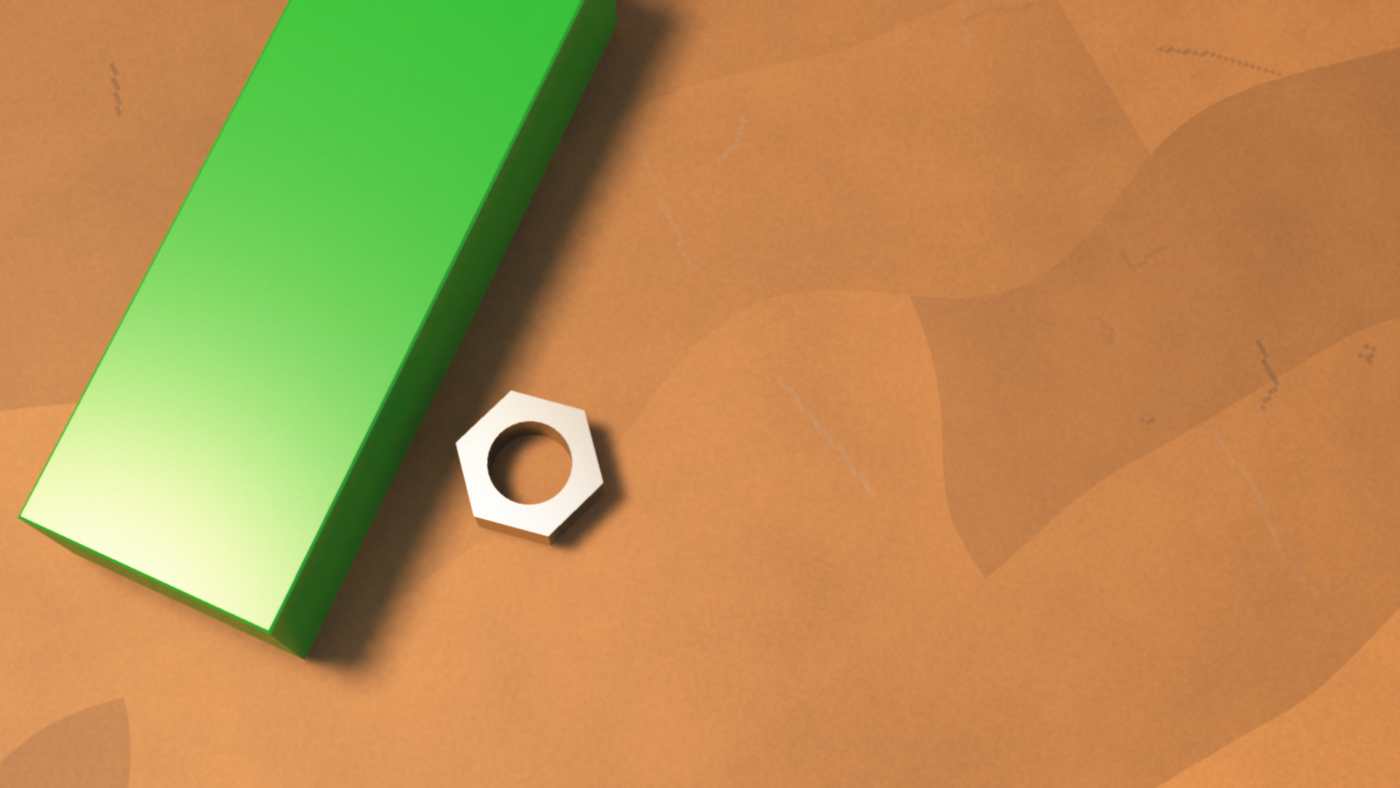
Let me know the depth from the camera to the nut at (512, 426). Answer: 34.8 cm
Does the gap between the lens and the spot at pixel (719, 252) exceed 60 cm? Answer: no
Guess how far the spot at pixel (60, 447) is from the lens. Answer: 32.1 cm
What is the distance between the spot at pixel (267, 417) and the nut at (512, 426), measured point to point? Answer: 4.0 cm
